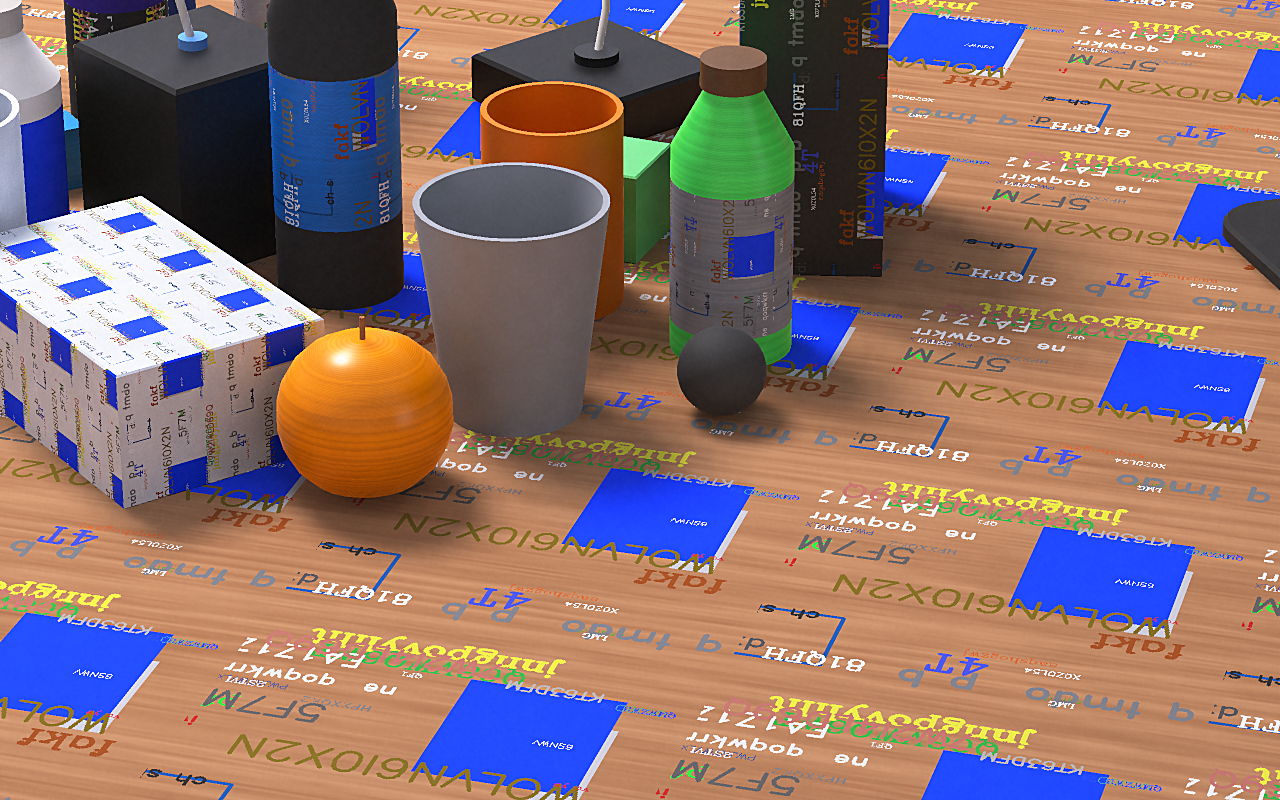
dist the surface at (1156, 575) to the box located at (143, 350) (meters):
0.44
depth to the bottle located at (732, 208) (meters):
1.89
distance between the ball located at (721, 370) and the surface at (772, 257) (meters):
0.07
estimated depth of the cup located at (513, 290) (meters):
1.82
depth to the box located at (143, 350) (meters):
1.79
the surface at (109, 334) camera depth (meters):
1.81
